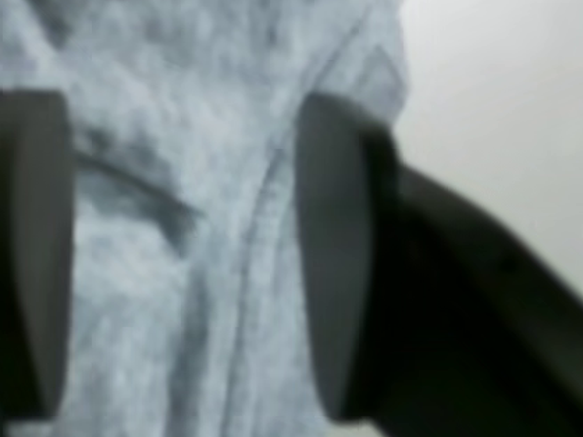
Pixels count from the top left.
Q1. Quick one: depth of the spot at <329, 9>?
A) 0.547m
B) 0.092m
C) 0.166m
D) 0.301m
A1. C

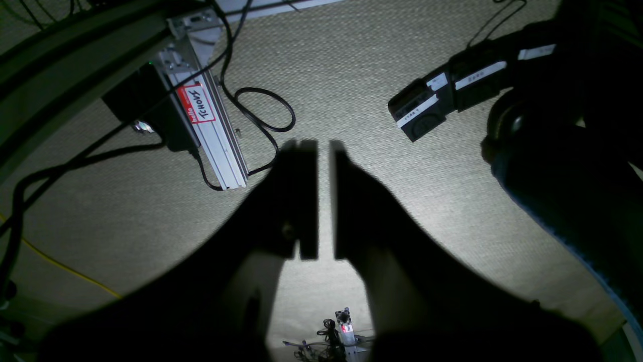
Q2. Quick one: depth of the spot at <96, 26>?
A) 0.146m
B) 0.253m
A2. B

